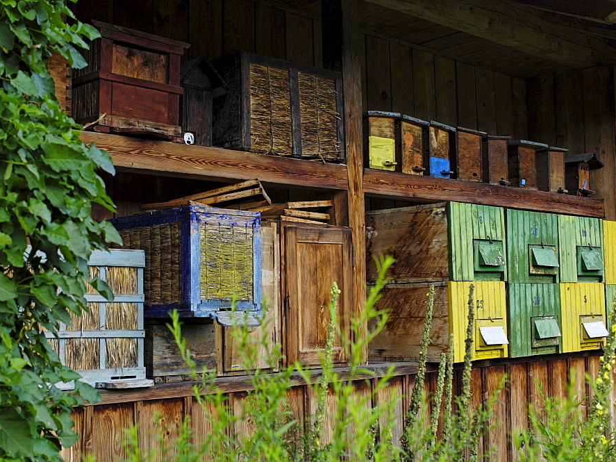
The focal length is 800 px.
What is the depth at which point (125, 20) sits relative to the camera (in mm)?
5257

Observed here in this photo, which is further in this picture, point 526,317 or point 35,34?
point 526,317

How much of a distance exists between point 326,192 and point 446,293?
1.06m

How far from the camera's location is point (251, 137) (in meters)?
4.66

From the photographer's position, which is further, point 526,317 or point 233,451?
point 526,317

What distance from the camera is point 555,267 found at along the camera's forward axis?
20.2 ft

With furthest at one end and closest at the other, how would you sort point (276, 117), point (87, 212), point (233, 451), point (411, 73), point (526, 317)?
1. point (411, 73)
2. point (526, 317)
3. point (276, 117)
4. point (87, 212)
5. point (233, 451)

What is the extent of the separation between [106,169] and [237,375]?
217cm

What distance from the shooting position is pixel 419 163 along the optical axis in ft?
18.5

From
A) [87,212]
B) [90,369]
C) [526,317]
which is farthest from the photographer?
[526,317]

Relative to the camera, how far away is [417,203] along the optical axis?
6518mm

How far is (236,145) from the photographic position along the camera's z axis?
4.64 metres

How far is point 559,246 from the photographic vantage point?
6.24 m

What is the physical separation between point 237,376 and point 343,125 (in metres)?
1.77

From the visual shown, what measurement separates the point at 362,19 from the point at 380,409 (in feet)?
17.3

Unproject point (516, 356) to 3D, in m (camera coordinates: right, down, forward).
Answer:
(1.50, 0.90, 5.74)

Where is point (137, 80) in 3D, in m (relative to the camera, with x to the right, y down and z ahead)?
(-0.89, -0.78, 4.12)

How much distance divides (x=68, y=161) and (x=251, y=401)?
35.3 inches

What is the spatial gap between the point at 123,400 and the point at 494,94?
552 centimetres

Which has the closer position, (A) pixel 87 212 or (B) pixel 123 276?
(A) pixel 87 212

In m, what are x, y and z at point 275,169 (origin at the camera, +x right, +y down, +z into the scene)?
(-0.19, -0.36, 4.75)

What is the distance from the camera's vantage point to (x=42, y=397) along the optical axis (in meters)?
2.21

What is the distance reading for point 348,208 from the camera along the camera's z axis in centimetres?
512
